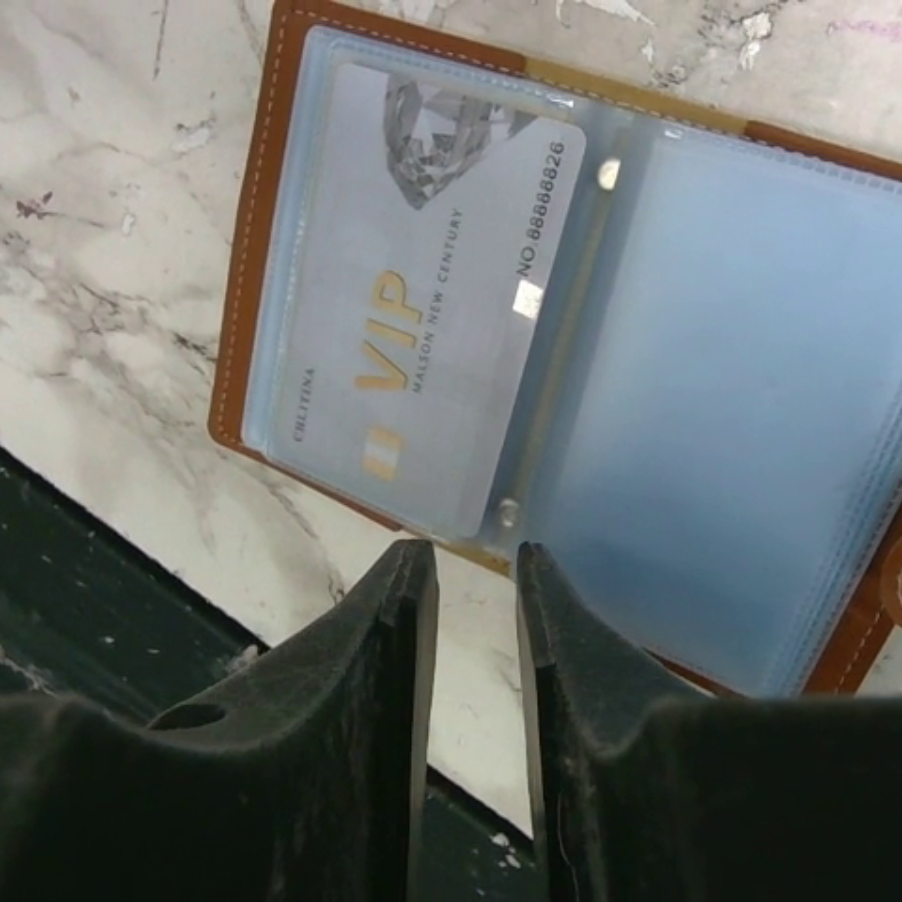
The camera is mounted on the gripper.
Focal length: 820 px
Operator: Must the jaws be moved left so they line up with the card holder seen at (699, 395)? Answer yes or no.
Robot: no
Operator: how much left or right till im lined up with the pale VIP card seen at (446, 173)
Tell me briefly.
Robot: Around 0.2 inches left.
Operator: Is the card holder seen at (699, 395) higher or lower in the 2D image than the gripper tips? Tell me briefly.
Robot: In the 2D image, the card holder seen at (699, 395) appears higher than the gripper tips.
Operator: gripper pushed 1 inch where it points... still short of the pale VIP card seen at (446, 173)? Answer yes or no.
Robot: yes
